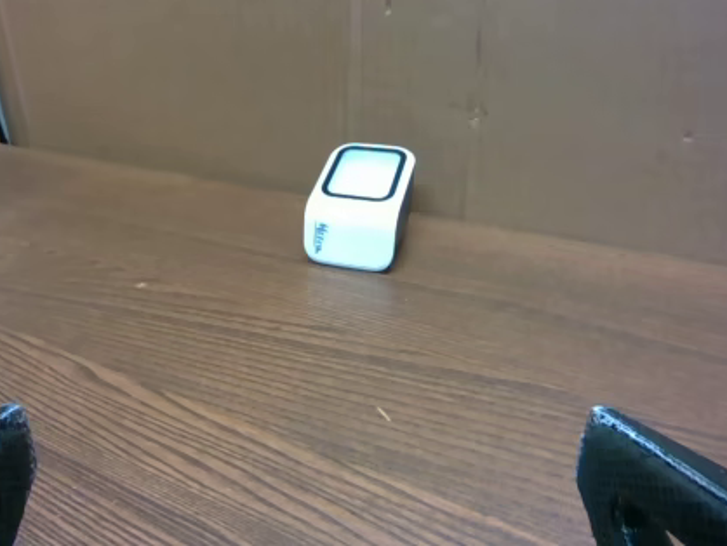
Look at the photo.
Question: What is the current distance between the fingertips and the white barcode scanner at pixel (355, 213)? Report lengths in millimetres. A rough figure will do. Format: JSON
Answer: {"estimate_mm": 433}

